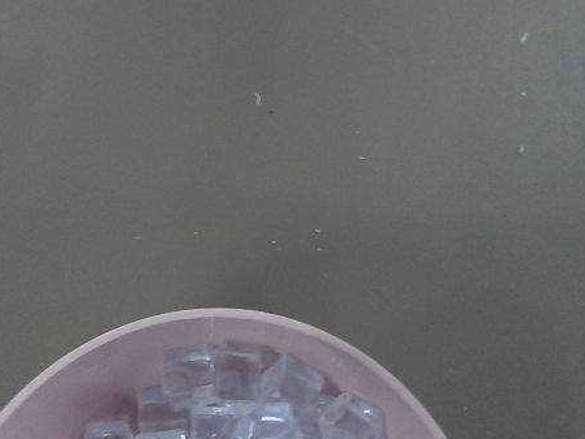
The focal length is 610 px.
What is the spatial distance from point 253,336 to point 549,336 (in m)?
0.177

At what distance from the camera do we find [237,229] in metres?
0.333

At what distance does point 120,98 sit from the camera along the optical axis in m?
0.344

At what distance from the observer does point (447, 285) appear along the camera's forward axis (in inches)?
13.32

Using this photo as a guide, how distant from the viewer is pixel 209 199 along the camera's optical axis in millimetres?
336

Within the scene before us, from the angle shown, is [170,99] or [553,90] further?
[553,90]

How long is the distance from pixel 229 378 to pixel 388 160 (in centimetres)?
15.9

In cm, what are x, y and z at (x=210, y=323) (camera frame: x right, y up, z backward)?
(-3.2, -4.1, -23.6)

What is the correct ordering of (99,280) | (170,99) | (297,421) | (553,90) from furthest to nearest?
(553,90) > (170,99) > (99,280) > (297,421)

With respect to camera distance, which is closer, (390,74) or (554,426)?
(554,426)

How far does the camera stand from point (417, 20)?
37.3 centimetres

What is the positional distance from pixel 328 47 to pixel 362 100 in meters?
0.039

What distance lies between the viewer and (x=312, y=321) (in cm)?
32.6

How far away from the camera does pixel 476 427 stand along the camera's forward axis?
0.323 m

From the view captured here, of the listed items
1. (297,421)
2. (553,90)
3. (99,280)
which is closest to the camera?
(297,421)

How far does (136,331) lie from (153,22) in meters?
0.208

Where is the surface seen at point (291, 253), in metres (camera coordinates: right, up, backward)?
(-0.001, -0.019, -0.334)

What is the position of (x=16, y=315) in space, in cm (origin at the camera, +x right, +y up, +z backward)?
(-14.6, -5.1, -31.1)

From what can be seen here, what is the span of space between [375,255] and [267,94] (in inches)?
4.40

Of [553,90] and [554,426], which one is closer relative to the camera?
[554,426]

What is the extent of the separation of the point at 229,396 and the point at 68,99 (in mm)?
195

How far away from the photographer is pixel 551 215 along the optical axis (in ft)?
1.159

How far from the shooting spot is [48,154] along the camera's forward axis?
1.091 ft
